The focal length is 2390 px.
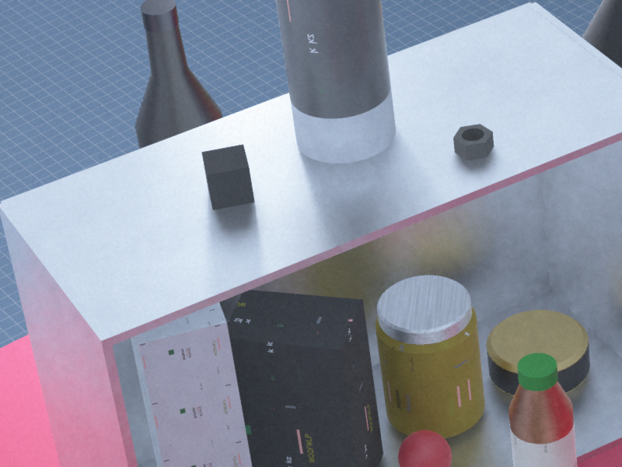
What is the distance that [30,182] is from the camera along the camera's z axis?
398.7 cm

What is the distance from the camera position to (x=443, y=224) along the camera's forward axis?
2.008 m

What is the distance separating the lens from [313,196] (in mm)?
1752

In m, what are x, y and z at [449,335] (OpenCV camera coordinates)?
(0.110, 0.081, 1.900)

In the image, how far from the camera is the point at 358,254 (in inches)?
77.98

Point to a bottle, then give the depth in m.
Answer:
(541,416), 1.813 m

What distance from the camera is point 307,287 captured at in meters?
1.972

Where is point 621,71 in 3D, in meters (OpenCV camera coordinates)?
(0.239, -0.125, 1.839)

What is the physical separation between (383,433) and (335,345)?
0.595 ft

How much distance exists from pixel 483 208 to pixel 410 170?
26.6 cm

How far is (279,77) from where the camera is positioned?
4163mm

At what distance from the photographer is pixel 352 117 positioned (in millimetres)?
1760

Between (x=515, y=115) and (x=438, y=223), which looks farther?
(x=438, y=223)

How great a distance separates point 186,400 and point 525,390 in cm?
26.1

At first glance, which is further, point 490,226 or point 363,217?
point 490,226

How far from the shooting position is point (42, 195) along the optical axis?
1795 millimetres

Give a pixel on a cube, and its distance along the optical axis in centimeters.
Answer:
(228, 177), 173.9 centimeters

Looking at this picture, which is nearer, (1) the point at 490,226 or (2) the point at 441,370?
(2) the point at 441,370

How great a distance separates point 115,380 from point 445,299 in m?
0.358
